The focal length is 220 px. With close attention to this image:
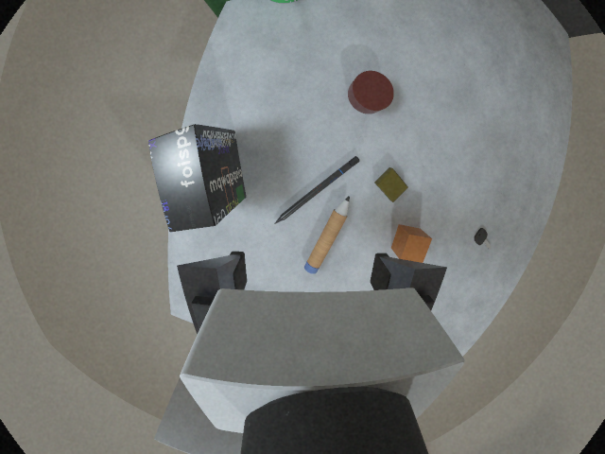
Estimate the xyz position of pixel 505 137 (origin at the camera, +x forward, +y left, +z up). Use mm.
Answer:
(210, -295, 130)

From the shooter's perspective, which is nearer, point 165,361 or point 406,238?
point 406,238

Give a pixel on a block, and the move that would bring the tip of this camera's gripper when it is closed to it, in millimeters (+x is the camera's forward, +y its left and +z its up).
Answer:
[391,184], offset (103, -94, 71)

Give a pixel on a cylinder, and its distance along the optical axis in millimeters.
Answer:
(371, 92), 184 millimeters

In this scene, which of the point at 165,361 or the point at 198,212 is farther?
the point at 165,361

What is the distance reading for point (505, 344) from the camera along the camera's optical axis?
1.407 meters

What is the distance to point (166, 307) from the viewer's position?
3.898 feet

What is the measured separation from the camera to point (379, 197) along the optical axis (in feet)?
0.818

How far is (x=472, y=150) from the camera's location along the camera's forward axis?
222 millimetres

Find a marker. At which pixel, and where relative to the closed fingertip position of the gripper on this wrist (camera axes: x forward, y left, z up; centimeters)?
(327, 237), offset (12.2, -2.4, 1.2)

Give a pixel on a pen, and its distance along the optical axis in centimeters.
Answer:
(319, 188), 24.0 centimeters

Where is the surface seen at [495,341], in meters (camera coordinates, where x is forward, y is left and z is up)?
(1.361, -1.861, -1.106)

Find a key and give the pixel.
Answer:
[481, 237]

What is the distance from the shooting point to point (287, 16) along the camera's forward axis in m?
0.173

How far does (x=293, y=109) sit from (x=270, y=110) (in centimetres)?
2.5

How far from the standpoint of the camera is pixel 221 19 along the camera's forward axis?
0.172 meters

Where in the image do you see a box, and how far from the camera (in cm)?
(197,175), 14.7 cm

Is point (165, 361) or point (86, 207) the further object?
point (165, 361)

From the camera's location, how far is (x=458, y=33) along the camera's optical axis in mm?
163

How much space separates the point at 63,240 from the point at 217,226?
78.40 inches

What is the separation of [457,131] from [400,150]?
89 mm

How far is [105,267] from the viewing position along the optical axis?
1.105m

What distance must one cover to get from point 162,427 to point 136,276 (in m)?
1.113
